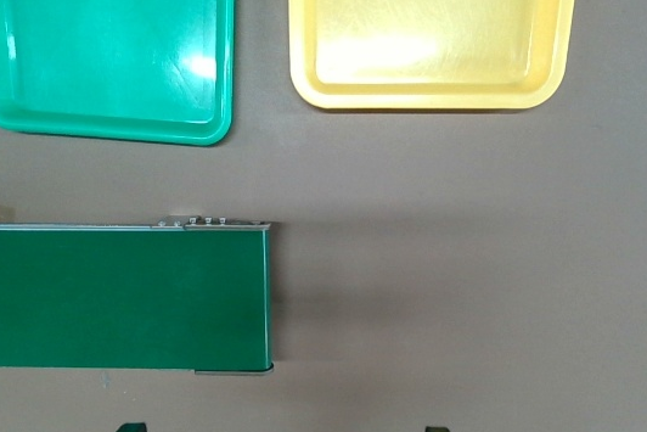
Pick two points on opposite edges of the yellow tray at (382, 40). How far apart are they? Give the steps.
Actual span ≈ 26.3 cm
Edges: (291, 41), (567, 41)
Span in the image = 567 - 291 = 276 px
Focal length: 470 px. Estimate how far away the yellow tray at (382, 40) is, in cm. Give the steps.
Depth = focal length * actual span / span in the image = 470 * 26.3 / 276 = 44.8 cm
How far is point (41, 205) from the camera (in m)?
0.519
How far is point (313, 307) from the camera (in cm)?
54.7
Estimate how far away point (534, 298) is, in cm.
54.1
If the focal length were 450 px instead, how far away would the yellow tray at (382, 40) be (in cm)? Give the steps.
Depth = focal length * actual span / span in the image = 450 * 26.3 / 276 = 42.9 cm
